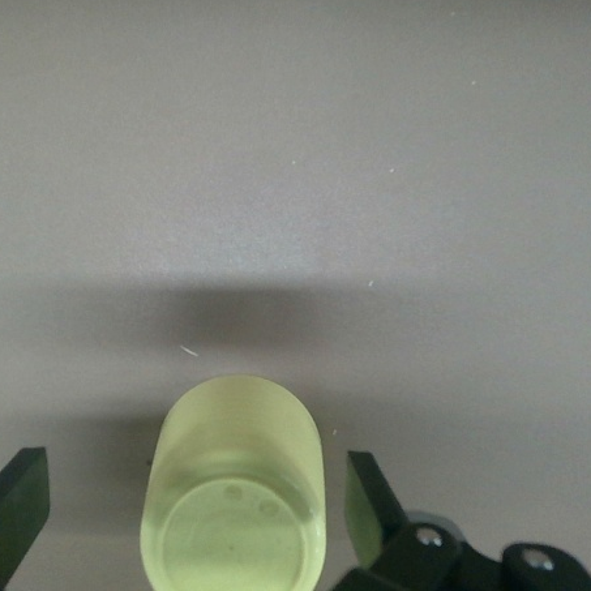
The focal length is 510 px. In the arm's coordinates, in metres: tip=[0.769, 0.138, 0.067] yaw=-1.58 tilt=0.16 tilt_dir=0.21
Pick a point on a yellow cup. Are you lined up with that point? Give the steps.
Yellow cup: at (236, 487)
Spot straight below the gripper: (202, 463)
Error right in the picture ≈ 0.011 m
Error up in the picture ≈ 0.000 m
Picture right, in the arm's axes = (cos(yaw), sin(yaw)) = (cos(-1.58), sin(-1.58)) = (-0.009, -1.000)
Picture up, in the arm's axes = (-sin(yaw), cos(yaw)) = (1.000, -0.009)
Move = error right × picture right + error up × picture up = 0.011 × (-0.009, -1.000) + 0.000 × (1.000, -0.009) = (0.000, -0.011) m
New position = tip + move = (0.769, 0.138) + (0.000, -0.011) = (0.769, 0.127) m
Distance to move = √(0.000² + (-0.011)²) = 0.011 m
Lined up (within 0.02 m)? 0.011 < 0.02, so yes
